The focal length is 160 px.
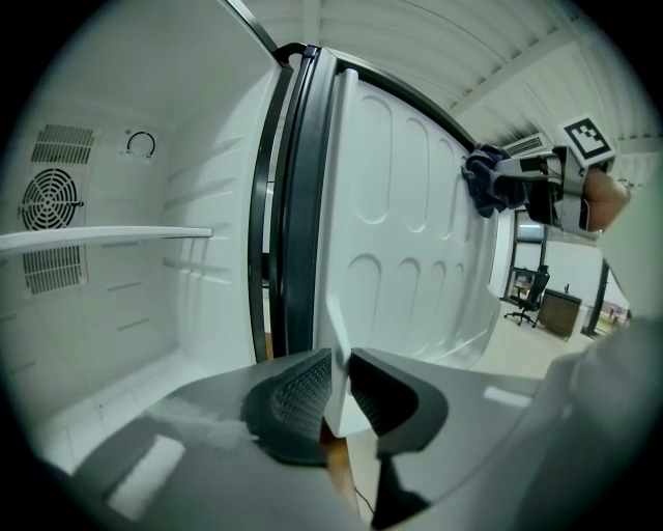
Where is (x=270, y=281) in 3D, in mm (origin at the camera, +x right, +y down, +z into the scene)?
(-53, 9, 119)

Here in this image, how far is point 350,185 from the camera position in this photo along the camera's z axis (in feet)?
0.425

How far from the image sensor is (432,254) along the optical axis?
0.609 ft

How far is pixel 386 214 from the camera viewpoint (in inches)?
5.89

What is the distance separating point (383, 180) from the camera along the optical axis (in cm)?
14.2

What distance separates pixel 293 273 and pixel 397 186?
0.137m

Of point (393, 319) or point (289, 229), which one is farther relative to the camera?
point (393, 319)

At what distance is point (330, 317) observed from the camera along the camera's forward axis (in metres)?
0.126

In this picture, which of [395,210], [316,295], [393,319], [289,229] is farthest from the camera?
[393,319]

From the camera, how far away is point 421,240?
17.4 cm

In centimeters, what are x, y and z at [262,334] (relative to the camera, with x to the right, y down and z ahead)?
(-7.7, 6.7, 14.6)

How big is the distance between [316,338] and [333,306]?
1.52 inches

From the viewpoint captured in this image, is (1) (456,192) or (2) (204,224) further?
(1) (456,192)

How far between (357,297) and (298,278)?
0.216 feet

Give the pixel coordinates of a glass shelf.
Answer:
(105, 238)

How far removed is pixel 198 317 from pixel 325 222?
7.35 inches

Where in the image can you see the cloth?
[481, 177]

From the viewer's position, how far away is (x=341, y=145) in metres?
0.102

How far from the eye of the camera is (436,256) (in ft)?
0.624
